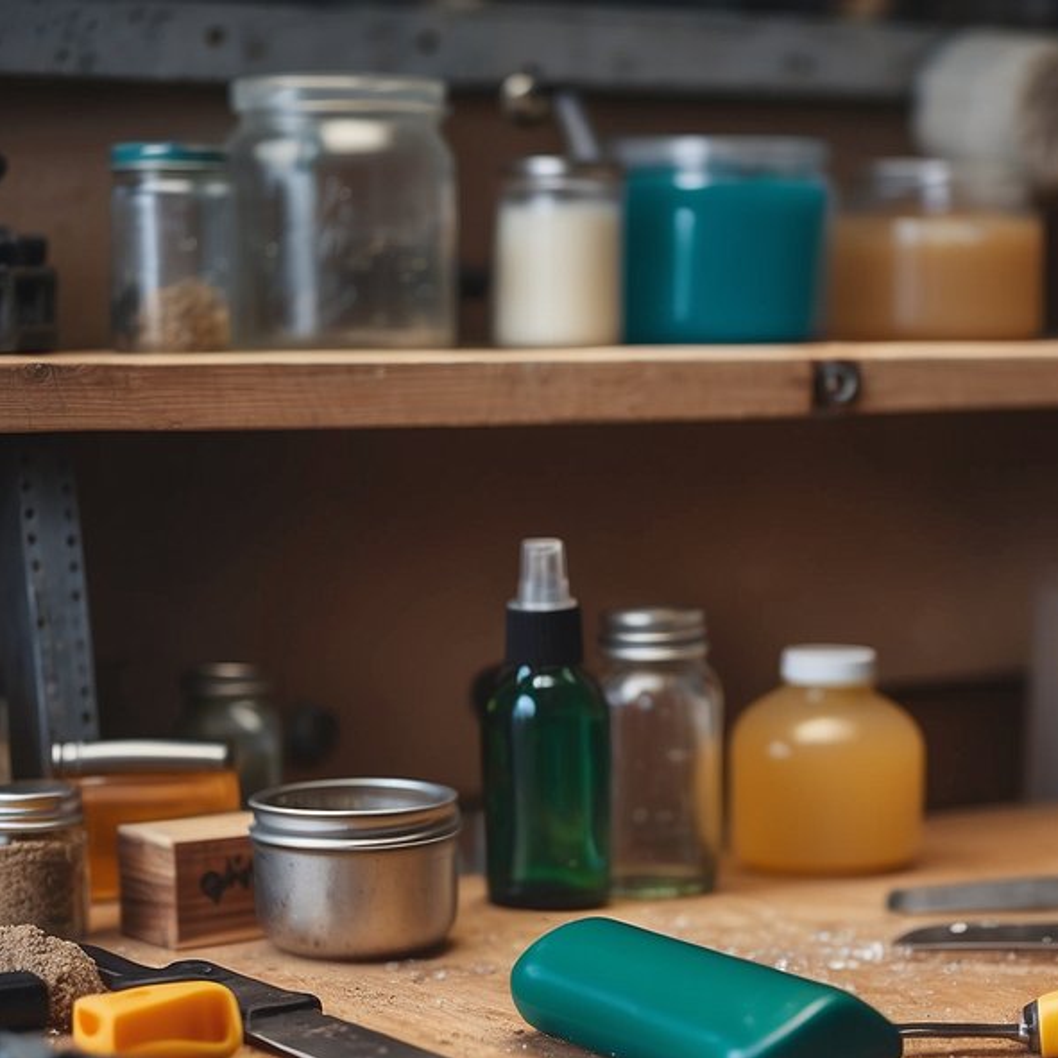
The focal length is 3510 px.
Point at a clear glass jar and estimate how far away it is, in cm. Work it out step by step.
Position in the image: (665, 754)
Opposite edges: (657, 611), (670, 895)
Apparent size = sqrt((670 - 657)**2 + (895 - 611)**2) = 284 px
Real size ~ 11.1 cm
Depth = focal length * real size / apparent size = 3510 * 11.1 / 284 = 137.2 cm
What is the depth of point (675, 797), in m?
1.366
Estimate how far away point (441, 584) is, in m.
1.500
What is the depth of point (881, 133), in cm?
160.8
